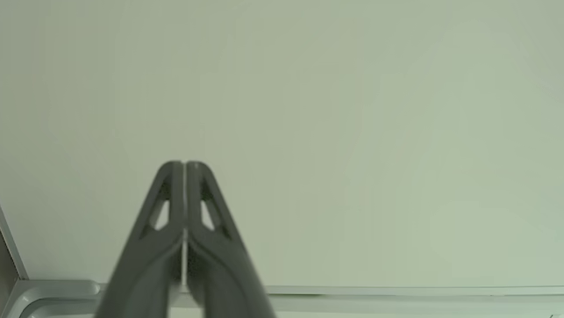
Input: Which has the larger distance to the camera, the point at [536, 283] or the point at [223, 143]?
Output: The farther one is the point at [536, 283].
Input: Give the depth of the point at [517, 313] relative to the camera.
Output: About 936 mm from the camera.
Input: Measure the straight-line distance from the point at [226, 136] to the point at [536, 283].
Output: ~657 mm
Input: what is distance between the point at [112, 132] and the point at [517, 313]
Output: approx 832 mm
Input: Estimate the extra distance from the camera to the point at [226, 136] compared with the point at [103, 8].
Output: About 140 mm further away.
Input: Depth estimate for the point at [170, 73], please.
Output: Maybe 616 mm.
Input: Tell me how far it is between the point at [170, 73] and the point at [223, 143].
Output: I'd say 146 mm.
